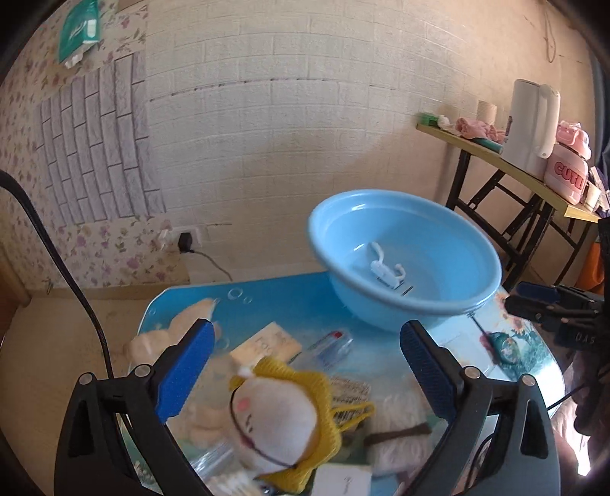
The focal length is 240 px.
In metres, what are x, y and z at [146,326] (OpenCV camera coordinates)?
(-0.213, 0.096, 0.250)

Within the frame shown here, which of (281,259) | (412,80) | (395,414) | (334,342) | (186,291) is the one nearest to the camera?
(395,414)

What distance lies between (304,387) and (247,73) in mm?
717

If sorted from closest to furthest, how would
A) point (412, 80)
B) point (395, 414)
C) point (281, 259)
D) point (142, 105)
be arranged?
point (395, 414) → point (142, 105) → point (412, 80) → point (281, 259)

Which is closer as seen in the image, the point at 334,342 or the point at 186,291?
the point at 334,342

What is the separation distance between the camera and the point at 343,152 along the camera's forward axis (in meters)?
0.697

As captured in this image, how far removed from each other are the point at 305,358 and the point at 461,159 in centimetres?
81.8

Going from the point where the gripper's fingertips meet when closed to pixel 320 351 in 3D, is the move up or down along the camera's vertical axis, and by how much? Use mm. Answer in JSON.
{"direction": "down", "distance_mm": 54}

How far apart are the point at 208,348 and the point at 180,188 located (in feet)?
2.426

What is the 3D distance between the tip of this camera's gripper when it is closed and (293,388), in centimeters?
6.9

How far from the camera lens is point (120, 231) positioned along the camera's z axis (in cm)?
71.8

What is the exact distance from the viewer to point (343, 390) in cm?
17.0

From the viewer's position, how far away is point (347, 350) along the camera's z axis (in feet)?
0.715

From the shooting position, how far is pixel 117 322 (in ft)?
2.656

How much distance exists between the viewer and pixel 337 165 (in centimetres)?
72.3

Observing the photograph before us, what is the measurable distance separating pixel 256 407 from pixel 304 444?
0.043m

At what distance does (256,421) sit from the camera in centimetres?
12.7

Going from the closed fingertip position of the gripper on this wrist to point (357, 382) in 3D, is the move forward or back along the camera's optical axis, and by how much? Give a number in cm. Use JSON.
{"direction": "forward", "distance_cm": 4.3}

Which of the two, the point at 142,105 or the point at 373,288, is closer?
the point at 373,288

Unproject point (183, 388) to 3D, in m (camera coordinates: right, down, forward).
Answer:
(-0.047, 0.051, 0.070)

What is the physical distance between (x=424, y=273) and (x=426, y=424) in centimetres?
24.1

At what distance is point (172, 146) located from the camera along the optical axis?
58.5 centimetres

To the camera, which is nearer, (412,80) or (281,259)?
(412,80)

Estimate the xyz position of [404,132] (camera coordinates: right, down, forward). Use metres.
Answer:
(0.336, -0.416, 0.670)

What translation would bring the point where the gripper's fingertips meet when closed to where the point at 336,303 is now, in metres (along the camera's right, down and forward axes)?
(0.040, 0.028, 0.167)

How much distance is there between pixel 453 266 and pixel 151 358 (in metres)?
0.407

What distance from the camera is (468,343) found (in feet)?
0.771
